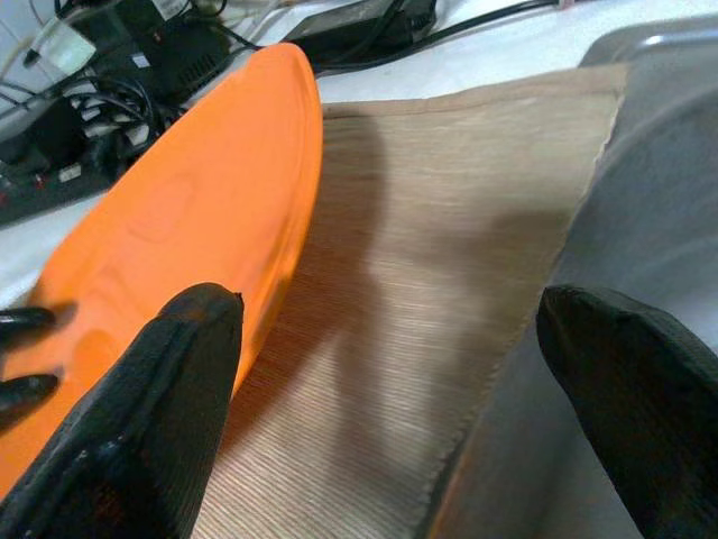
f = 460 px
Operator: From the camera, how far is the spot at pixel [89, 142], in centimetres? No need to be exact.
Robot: 43 centimetres
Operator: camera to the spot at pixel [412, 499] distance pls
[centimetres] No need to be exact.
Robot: 11 centimetres
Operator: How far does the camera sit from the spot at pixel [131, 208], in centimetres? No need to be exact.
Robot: 26 centimetres
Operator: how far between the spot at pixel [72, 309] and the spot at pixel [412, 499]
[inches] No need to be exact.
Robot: 9 inches
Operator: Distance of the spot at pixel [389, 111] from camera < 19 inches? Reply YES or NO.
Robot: YES
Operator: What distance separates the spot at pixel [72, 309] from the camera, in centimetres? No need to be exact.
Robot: 25 centimetres
